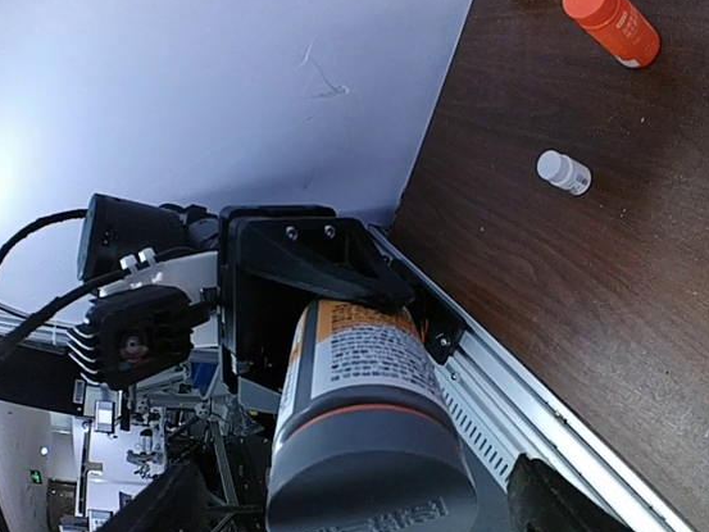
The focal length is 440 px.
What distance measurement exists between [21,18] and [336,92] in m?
0.511

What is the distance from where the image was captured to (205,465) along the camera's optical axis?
3693mm

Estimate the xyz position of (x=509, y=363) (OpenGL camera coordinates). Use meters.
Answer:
(0.176, -0.111, -0.465)

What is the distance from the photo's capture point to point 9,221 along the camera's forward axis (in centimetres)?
53.9

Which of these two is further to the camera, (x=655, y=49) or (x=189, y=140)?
(x=189, y=140)

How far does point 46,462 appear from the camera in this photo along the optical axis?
399.6 cm

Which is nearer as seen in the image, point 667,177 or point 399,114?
point 667,177

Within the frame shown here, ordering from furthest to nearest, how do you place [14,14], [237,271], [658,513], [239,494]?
[239,494] > [14,14] > [658,513] > [237,271]

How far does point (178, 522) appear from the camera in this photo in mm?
84

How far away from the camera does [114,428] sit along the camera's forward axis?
11.544 feet

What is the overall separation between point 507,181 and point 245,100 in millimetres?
397

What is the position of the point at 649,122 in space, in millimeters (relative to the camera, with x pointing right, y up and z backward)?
(288, 138, -340)

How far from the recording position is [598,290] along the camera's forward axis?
14.97 inches

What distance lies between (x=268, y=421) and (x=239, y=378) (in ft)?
3.025

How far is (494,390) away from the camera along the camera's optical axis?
47.9 cm

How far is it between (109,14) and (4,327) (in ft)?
1.768

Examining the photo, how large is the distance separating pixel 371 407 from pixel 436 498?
0.027 m

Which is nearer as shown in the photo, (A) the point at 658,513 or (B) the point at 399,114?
(A) the point at 658,513

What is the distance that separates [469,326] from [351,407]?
458mm

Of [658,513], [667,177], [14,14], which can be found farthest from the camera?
[14,14]

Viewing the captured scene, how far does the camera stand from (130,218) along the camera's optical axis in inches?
9.33

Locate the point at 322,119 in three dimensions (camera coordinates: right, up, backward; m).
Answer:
(-0.051, 0.234, -0.668)

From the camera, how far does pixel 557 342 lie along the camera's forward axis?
1.359 feet
